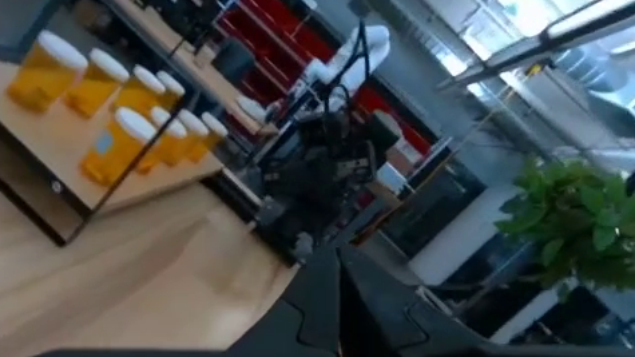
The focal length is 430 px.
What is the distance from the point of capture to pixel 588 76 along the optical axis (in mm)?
3546

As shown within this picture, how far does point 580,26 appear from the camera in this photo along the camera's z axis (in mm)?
2728

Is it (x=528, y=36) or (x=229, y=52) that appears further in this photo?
(x=528, y=36)

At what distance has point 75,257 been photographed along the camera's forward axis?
0.361m

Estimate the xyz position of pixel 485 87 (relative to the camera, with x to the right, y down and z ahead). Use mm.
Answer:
(1580, -853, 4175)

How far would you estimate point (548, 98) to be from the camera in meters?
4.151

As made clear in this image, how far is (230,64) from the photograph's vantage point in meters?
2.857

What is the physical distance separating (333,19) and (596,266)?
391.3 centimetres

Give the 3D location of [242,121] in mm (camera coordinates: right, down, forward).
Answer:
(-384, -291, 2202)

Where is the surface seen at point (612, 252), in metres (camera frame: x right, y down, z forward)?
(0.367, 0.092, 0.549)

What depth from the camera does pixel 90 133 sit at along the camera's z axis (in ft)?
1.502

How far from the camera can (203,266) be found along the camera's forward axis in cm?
52.1

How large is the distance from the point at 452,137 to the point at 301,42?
1684 mm

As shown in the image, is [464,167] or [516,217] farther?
[464,167]

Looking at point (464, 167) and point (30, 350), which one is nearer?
point (30, 350)

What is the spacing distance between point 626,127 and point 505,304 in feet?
12.437

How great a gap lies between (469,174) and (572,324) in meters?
1.517

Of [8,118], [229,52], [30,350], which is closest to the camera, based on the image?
[30,350]

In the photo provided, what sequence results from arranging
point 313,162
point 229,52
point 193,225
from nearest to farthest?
point 193,225 < point 313,162 < point 229,52

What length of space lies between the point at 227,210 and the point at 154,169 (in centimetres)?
22.9

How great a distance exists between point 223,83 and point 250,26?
1586 millimetres

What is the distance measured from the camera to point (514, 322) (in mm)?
744

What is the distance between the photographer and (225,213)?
28.45 inches
